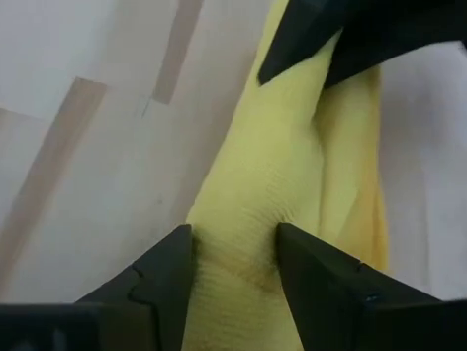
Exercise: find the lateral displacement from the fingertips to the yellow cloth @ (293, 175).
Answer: Right: 2.3 cm.
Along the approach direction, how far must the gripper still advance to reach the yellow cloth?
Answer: Approx. 1.4 cm.
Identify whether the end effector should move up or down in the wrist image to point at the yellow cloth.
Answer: Up.
